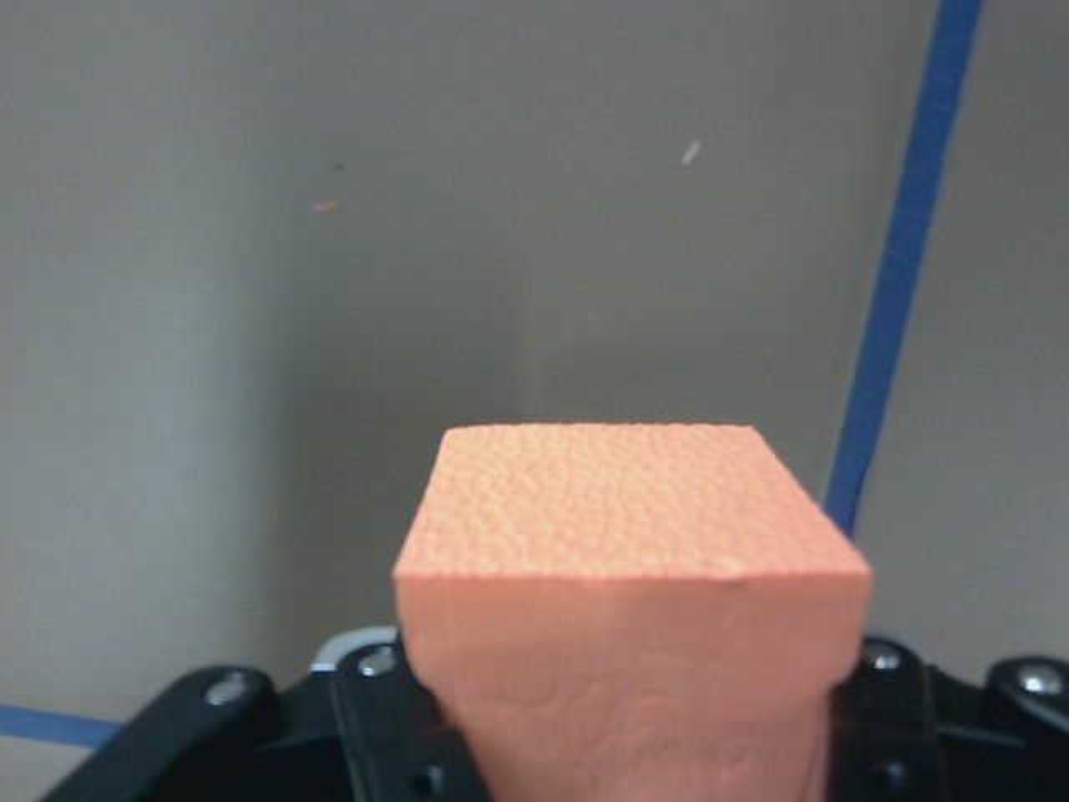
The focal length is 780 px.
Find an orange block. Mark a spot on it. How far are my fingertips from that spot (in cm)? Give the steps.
Where the fingertips would meet: pixel (604, 588), depth ~ 15.9 cm
Orange block: pixel (632, 605), depth ~ 9.8 cm
Ahead = object depth - fingertip depth = 9.8 - 15.9 = -6.1 cm
Right of the fingertips ~ -0.1 cm
Down from the fingertips ~ -1.3 cm
Straight-line distance = sqrt(ahead**2 + right**2 + down**2) = sqrt((-6.1)**2 + (-0.1)**2 + (-1.3)**2) = 6.2 cm
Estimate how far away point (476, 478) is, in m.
0.13
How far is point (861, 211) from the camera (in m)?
0.19
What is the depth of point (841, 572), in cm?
9.8
